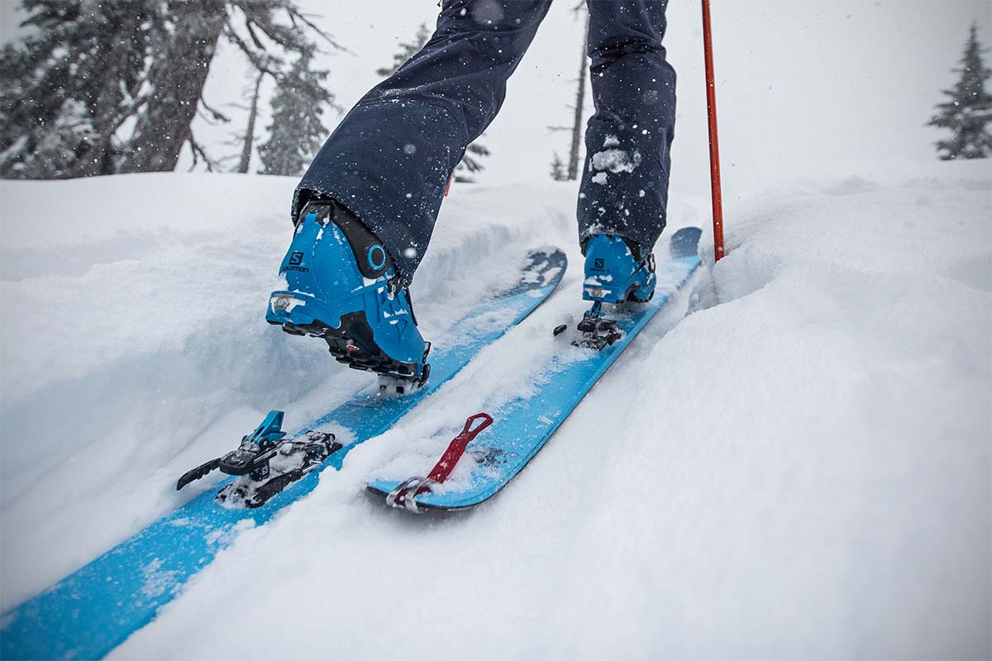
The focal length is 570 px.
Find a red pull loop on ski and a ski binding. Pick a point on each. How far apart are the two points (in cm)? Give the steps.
Red pull loop on ski: at (440, 468), depth ≈ 78.9 cm
Ski binding: at (264, 463), depth ≈ 78.4 cm
Difference in the image plane ≈ 23.8 cm
Depth difference = 78.9 − 78.4 = 0.5 cm
Straight-line distance = √(difference in the image plane² + depth difference²) = √(23.8² + 0.5²) = 23.8 cm
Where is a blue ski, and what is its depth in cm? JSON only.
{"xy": [537, 406], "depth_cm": 98.0}
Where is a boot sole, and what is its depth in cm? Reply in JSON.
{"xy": [358, 346], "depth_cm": 88.9}
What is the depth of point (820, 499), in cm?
50.8
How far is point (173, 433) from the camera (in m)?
0.856
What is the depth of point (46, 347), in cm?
78.5
